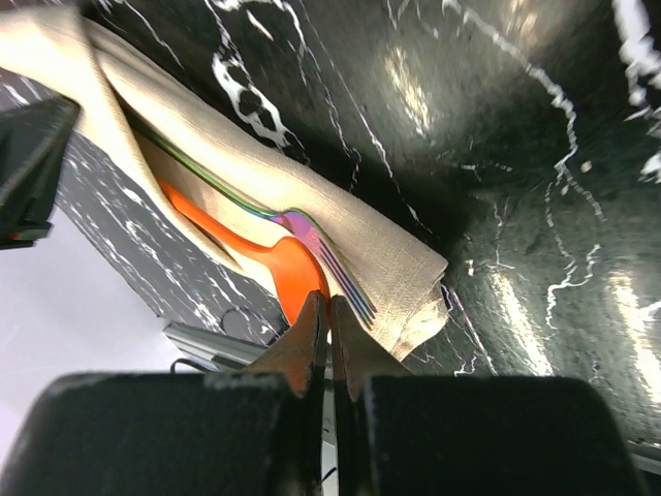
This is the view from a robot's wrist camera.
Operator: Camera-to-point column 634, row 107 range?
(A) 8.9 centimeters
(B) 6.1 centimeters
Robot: (A)
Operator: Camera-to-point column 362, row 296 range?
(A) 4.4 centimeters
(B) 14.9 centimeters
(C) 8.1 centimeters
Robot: (B)
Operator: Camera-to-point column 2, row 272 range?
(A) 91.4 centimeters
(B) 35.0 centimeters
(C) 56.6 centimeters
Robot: (C)
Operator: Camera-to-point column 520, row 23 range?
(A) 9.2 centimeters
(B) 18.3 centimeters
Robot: (A)
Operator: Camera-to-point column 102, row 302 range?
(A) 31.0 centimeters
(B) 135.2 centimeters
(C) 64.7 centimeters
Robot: (C)
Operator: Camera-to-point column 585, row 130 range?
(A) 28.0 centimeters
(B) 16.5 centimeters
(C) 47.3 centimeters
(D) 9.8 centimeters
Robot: (D)
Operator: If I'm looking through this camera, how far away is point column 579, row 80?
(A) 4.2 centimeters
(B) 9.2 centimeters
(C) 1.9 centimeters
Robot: (B)
